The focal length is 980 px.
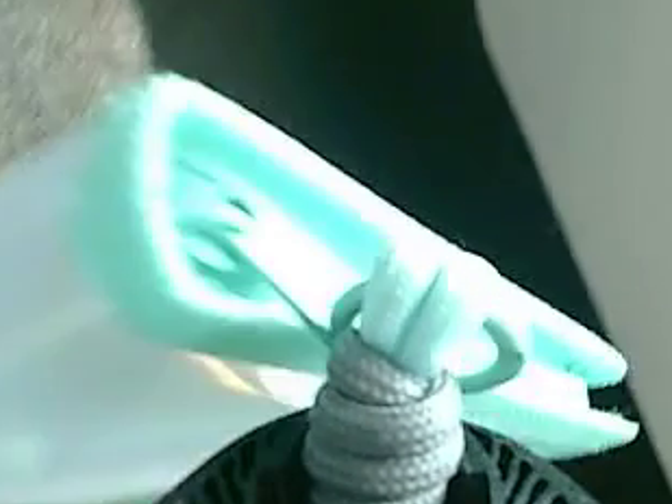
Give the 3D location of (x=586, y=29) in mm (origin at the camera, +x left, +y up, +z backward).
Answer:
(-111, 100, -433)

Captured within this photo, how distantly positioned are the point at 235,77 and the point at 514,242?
14.7 centimetres

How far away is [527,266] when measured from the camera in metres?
0.451

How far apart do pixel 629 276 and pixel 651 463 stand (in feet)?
0.300

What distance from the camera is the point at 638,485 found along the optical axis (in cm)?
44.5

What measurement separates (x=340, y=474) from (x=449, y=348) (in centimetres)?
2.0

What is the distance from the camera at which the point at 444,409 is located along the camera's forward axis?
0.382 ft

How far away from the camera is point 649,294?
441mm

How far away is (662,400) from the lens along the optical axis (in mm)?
449

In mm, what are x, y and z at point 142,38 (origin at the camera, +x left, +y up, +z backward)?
(72, 81, -388)

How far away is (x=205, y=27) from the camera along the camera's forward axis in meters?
0.404

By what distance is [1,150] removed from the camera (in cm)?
34.6

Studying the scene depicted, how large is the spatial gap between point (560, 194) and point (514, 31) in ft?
0.264

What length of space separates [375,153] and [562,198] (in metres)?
0.102

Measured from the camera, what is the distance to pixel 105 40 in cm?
37.9

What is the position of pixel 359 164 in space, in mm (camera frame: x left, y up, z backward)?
(-10, 38, -422)

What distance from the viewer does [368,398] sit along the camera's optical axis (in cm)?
11.5
